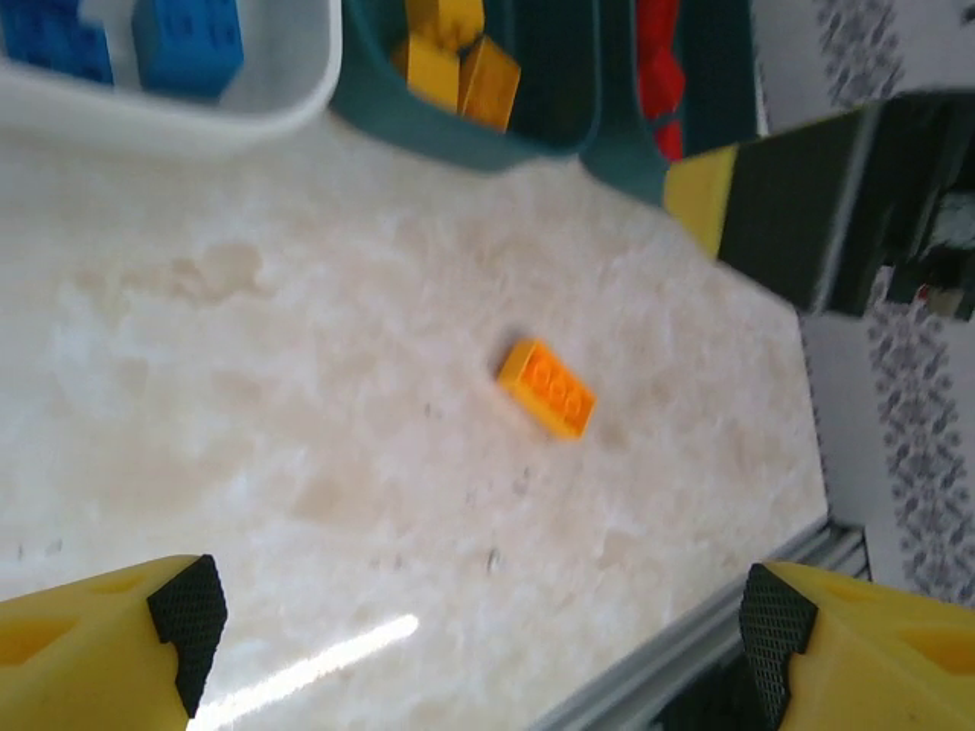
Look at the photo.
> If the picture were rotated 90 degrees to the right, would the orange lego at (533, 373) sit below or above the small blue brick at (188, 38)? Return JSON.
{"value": "below"}
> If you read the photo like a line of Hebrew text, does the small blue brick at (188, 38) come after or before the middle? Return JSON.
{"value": "after"}
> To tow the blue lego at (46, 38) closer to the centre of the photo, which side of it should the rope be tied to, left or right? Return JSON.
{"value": "right"}
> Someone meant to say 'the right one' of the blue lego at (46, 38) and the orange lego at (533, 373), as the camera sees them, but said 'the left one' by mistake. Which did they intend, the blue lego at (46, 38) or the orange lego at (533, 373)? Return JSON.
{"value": "the orange lego"}
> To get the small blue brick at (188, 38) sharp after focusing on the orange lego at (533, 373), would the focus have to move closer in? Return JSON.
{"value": "yes"}
